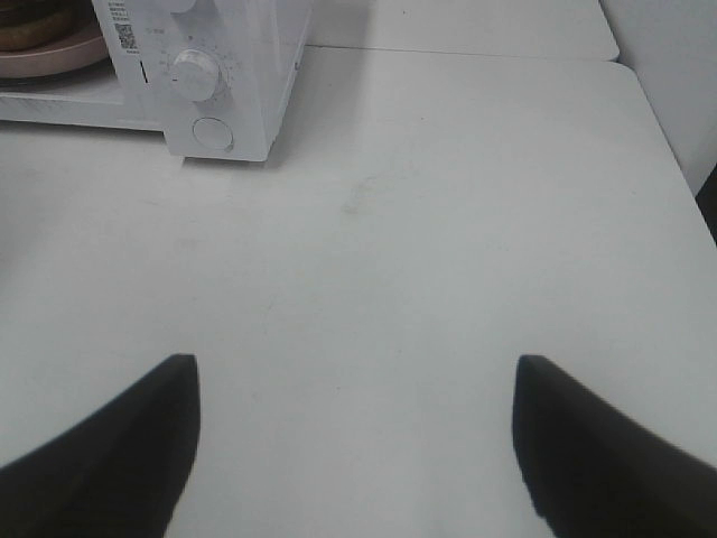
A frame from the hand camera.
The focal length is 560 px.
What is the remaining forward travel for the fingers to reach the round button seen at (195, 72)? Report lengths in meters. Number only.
0.362
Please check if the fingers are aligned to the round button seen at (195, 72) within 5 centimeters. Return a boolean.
false
